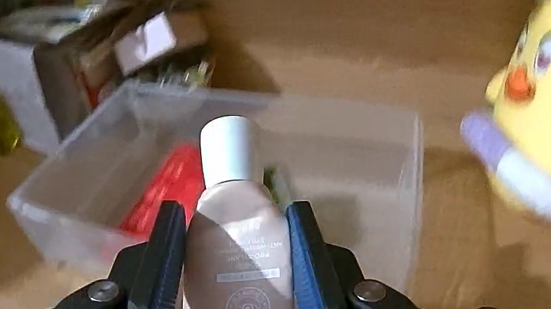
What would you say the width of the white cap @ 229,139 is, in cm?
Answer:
1.8 centimetres
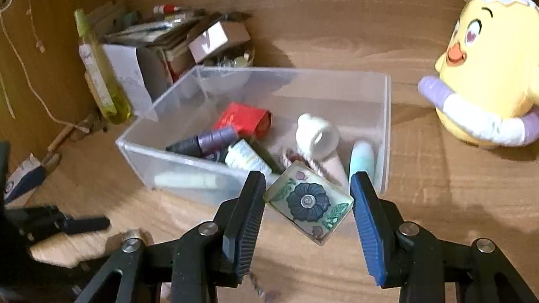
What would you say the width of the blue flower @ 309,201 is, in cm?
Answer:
1.9 centimetres
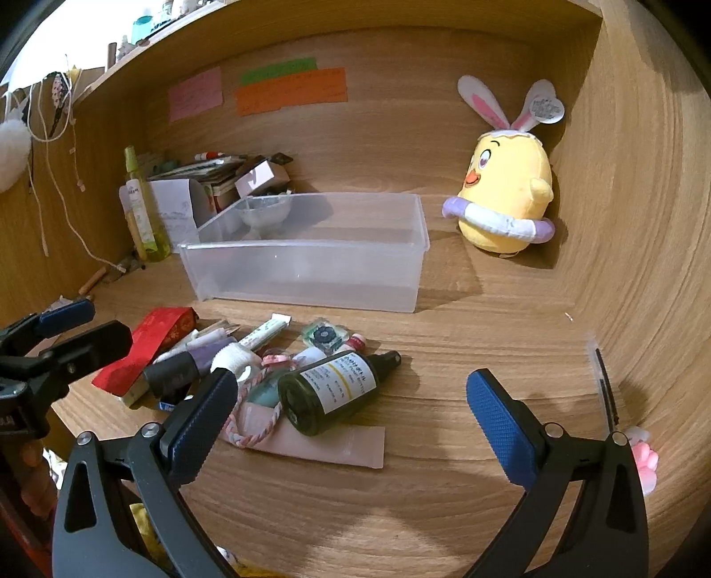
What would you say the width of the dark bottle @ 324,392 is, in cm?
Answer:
3.8 centimetres
